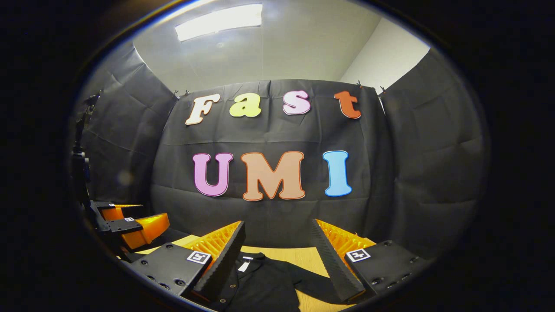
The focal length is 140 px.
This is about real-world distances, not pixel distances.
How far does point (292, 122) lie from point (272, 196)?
0.53m

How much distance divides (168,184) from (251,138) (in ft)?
2.46

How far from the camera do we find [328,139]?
2.650 ft

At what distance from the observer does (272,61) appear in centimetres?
154.3

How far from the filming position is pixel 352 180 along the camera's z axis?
735mm

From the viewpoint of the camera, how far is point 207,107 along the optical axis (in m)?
0.95

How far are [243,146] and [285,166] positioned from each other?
0.29 meters

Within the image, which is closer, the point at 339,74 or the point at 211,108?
the point at 211,108

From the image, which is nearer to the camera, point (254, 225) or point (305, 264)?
point (305, 264)

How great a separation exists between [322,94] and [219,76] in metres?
1.85

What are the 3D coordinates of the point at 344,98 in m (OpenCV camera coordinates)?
(0.543, -0.624, 0.886)

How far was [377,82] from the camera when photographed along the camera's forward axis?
98.6 cm

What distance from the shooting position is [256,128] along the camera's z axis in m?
0.87

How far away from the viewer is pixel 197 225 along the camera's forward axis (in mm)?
769

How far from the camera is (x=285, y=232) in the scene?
2.356 feet

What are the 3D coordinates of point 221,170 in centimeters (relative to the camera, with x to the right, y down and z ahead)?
(-32.1, 0.3, 82.7)

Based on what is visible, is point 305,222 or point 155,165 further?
point 155,165
